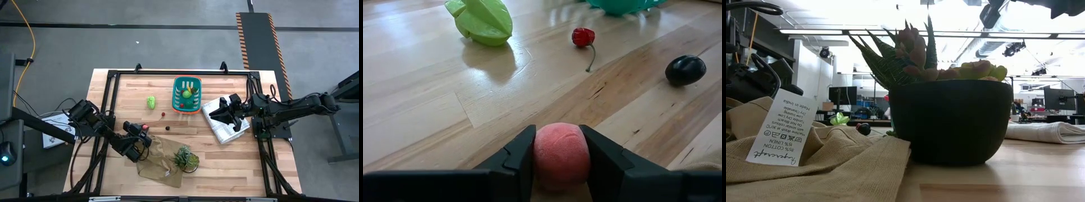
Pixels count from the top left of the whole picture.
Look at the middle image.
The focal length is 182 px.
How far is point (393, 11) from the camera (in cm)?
23.5
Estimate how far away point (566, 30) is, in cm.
20.9
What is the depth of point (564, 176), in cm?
7.9
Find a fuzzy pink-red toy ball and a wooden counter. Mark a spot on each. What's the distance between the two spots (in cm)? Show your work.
Fuzzy pink-red toy ball: pixel (561, 152), depth ~ 8.0 cm
Wooden counter: pixel (447, 107), depth ~ 13.3 cm
Difference in the image plane ~ 8.1 cm
Depth difference = 13.3 - 8.0 = 5.3 cm
Distance = sqrt(difference in the image plane**2 + depth difference**2) = sqrt(8.1**2 + 5.3**2) = 9.7 cm
